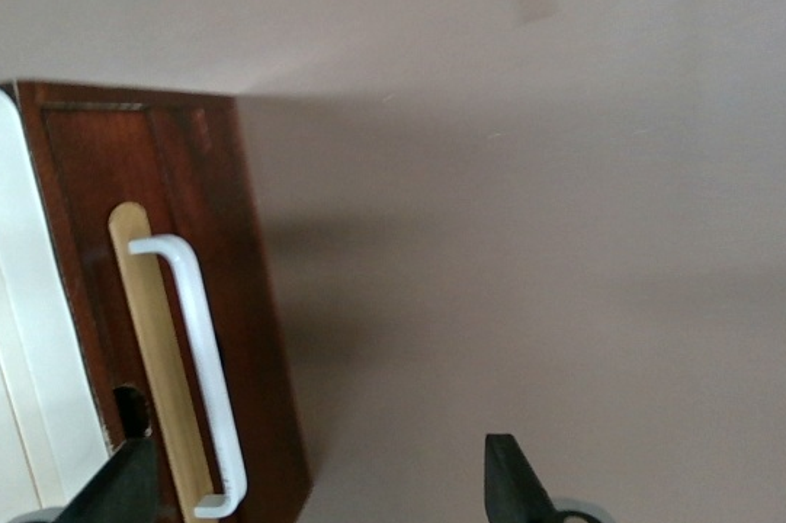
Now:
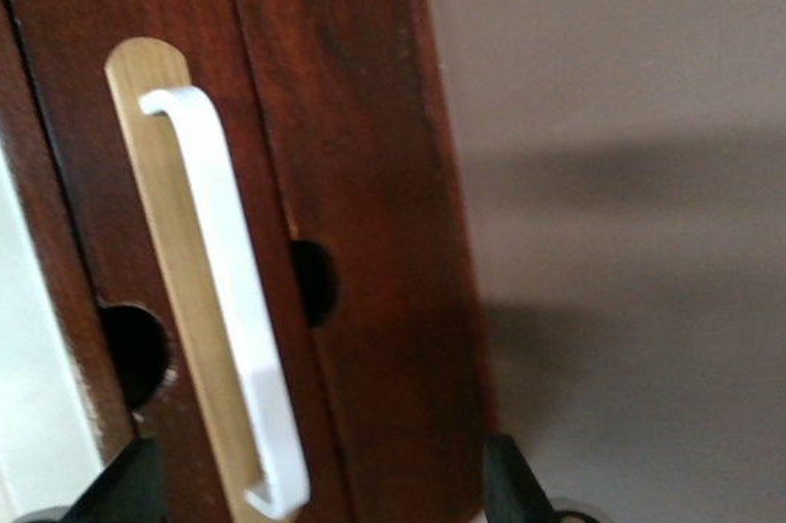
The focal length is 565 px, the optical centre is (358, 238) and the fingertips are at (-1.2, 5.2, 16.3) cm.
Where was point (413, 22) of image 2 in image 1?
[241, 175]
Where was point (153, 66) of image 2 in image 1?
[133, 220]
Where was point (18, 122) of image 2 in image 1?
[71, 267]
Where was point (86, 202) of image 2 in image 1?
[103, 317]
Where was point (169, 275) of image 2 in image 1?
[147, 360]
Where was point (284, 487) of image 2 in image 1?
[236, 486]
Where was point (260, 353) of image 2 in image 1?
[218, 388]
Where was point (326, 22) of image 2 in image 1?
[203, 180]
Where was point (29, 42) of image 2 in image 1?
[72, 212]
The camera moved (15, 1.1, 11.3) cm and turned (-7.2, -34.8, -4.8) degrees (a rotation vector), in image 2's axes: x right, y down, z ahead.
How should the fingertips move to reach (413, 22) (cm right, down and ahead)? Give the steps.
In image 1: (241, 175)
Lens distortion: small
With the camera's turn undone = (241, 175) rotated by (7.2, 34.8, 4.8) degrees = (611, 98)
Shift in x = 611 - 413 = 198 px
Pixels from centre = 611 - 358 = 253 px
Depth = (focal length * move right - pixels from centre * move ahead) / shift = (565 * 15 - 253 * 11.3) / 198 = (8475 - 2858.9) / 198 = 5616.1 / 198 = 28.4 cm
Right of the camera = (x - centre x) * depth / focal length = (413 - 358) * 28.4 / 565 = 2.8 cm
Down from the camera = (y - centre y) * depth / focal length = (22 - 238) * 28.4 / 565 = -10.9 cm
From the fingertips = (right, down, depth) - fingertips = (2.8, -10.9, 28.4) - (-1.2, 5.2, 16.3) = (4.0, -16.1, 12.1) cm
Between the fingers? no
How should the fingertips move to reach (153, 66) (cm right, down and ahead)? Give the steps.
In image 1: (133, 220)
Lens distortion: small
With the camera's turn undone = (133, 220) rotated by (7.2, 34.8, 4.8) degrees = (494, 145)
Shift in x = 494 - 153 = 341 px
Pixels from centre = 494 - 358 = 136 px
Depth = (focal length * move right - pixels from centre * move ahead) / shift = (565 * 15 - 136 * 11.3) / 341 = (8475 - 1536.8) / 341 = 6938.2 / 341 = 20.3 cm
Right of the camera = (x - centre x) * depth / focal length = (153 - 358) * 20.3 / 565 = -7.4 cm
Down from the camera = (y - centre y) * depth / focal length = (66 - 238) * 20.3 / 565 = -6.2 cm
From the fingertips = (right, down, depth) - fingertips = (-7.4, -6.2, 20.3) - (-1.2, 5.2, 16.3) = (-6.2, -11.4, 4.0) cm
Between the fingers? no
